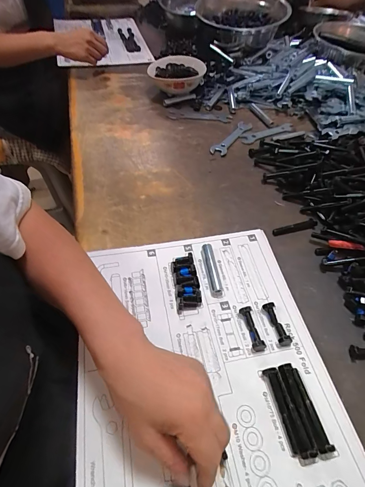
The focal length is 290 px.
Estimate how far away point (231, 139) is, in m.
0.64
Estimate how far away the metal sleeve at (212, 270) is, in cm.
40.6
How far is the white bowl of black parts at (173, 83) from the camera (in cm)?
72.5
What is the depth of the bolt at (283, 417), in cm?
30.7
